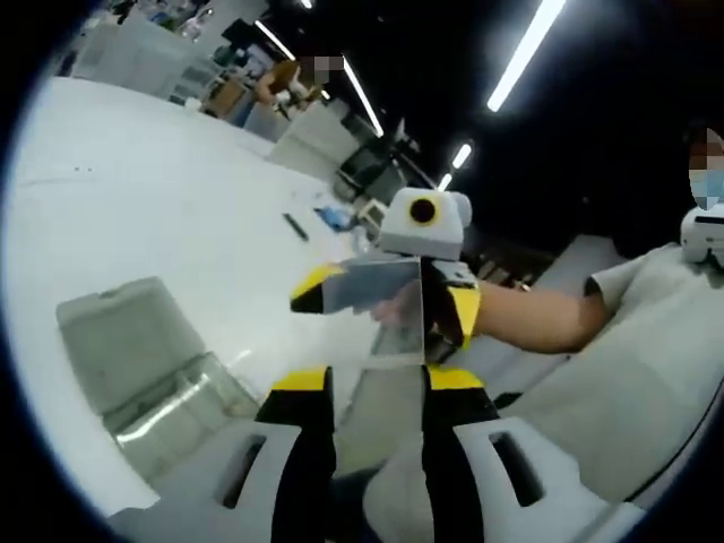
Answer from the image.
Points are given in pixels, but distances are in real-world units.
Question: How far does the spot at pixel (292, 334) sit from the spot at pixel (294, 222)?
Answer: 17in

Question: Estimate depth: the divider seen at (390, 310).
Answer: 4in

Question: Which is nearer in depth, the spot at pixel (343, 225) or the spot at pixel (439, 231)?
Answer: the spot at pixel (439, 231)

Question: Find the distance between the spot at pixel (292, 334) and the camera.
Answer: 16in

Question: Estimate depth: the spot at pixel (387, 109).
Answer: 181in

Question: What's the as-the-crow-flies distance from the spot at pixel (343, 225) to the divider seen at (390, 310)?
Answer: 41in

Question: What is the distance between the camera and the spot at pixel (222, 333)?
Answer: 11in

